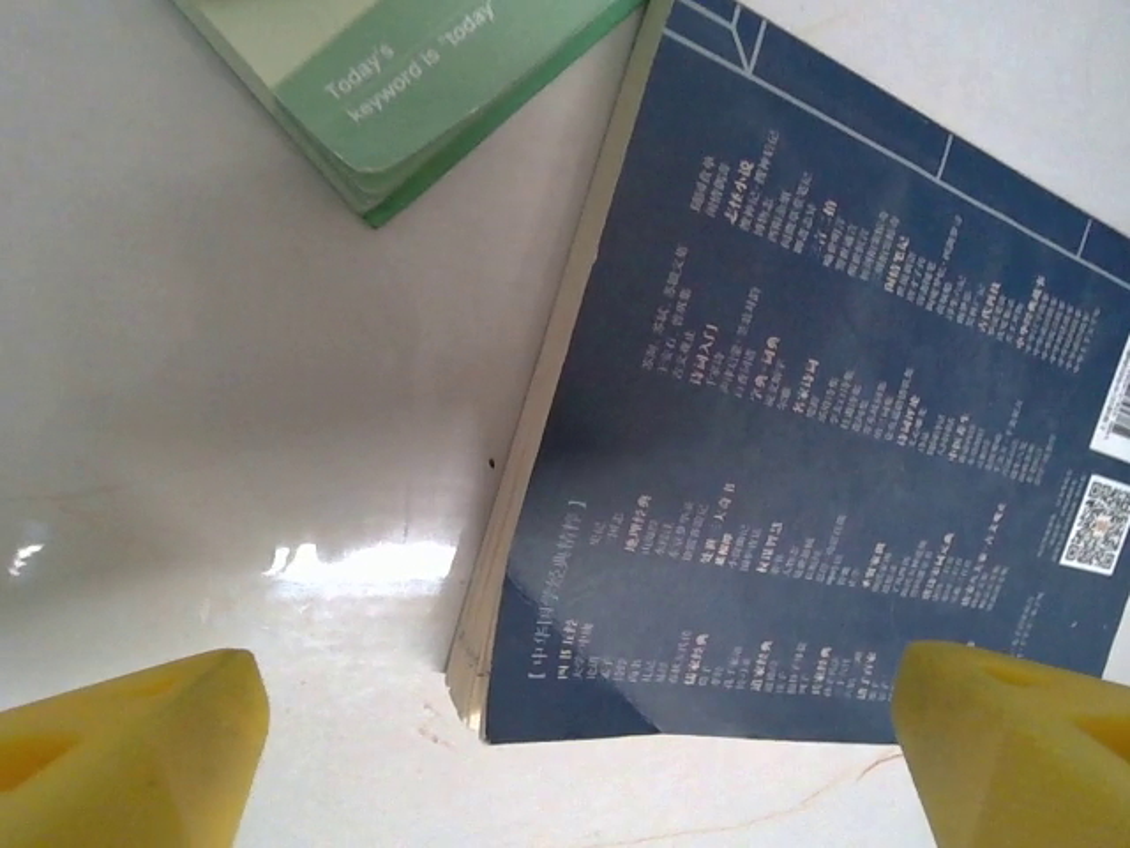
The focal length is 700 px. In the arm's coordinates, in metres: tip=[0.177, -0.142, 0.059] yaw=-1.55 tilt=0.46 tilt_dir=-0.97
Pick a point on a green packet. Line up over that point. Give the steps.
Green packet: pixel (408, 90)
Going straight down, the gripper lands at: (513, 587)
Error right in the picture: about -0.014 m
Error up in the picture: about 0.076 m
Picture right, in the arm's axes = (cos(yaw), sin(yaw)) = (cos(-1.55), sin(-1.55)) = (0.021, -1.000)
Picture up, in the arm's axes = (-sin(yaw), cos(yaw)) = (1.000, 0.021)
Move = error right * picture right + error up * picture up = -0.014 * (0.021, -1.000) + 0.076 * (1.000, 0.021) = (0.076, 0.016) m
Goal = tip + move = (0.177, -0.142) + (0.076, 0.016) = (0.253, -0.126) m
Length of the move = sqrt(0.076^2 + 0.016^2) = 0.078 m
Lined up already (within 0.02 m)? 0.078 >= 0.02, so no
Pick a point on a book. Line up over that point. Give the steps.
Book: pixel (830, 479)
Going straight down, the gripper lands at: (513, 587)
Error right in the picture: about 0.068 m
Error up in the picture: about 0.011 m
Picture right, in the arm's axes = (cos(yaw), sin(yaw)) = (cos(-1.55), sin(-1.55)) = (0.021, -1.000)
Picture up, in the arm's axes = (-sin(yaw), cos(yaw)) = (1.000, 0.021)
Move = error right * picture right + error up * picture up = 0.068 * (0.021, -1.000) + 0.011 * (1.000, 0.021) = (0.012, -0.068) m
Goal = tip + move = (0.177, -0.142) + (0.012, -0.068) = (0.189, -0.210) m
Length of the move = sqrt(0.012^2 + (-0.068)^2) = 0.069 m
Lined up already (within 0.02 m)? 0.069 >= 0.02, so no
